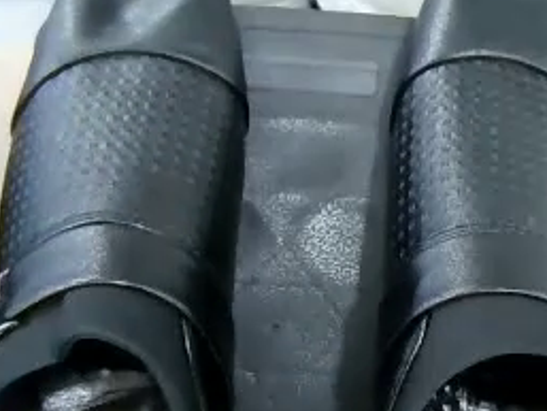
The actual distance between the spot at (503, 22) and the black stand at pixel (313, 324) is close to 12.6 cm.
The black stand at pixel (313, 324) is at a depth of 27.8 cm.
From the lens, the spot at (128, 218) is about 21.2 cm away.
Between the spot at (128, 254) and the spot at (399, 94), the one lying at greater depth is the spot at (399, 94).
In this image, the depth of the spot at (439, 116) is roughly 22.8 cm.
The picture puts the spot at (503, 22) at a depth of 24.2 cm.
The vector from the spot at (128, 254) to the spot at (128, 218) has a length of 1.4 cm.
